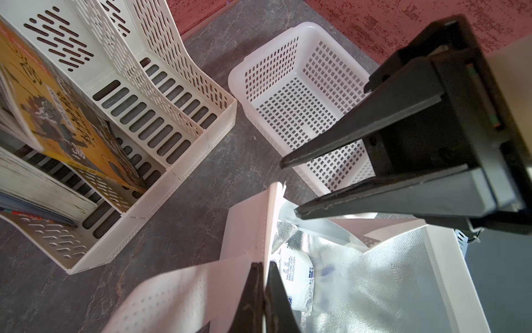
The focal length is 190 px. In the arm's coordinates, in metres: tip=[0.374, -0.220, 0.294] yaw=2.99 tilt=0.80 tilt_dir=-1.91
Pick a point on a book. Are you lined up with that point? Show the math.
Book: pixel (61, 127)
Going straight down, the gripper lands at: (235, 241)
Offset right in the picture ≈ -0.179 m
Offset up in the picture ≈ 0.106 m
Picture right, in the arm's axes = (cos(yaw), sin(yaw)) = (cos(2.99), sin(2.99)) = (-0.989, 0.151)
Picture up, in the arm's axes = (-sin(yaw), cos(yaw)) = (-0.151, -0.989)
Move = offset right * picture right + offset up * picture up = -0.179 * (-0.989, 0.151) + 0.106 * (-0.151, -0.989) = (0.161, -0.132) m
Goal = tip + move = (0.374, -0.220) + (0.161, -0.132) = (0.535, -0.352) m
Distance to move = sqrt(0.161^2 + (-0.132)^2) = 0.208 m
Lined up (within 0.02 m)? 0.208 >= 0.02, so no
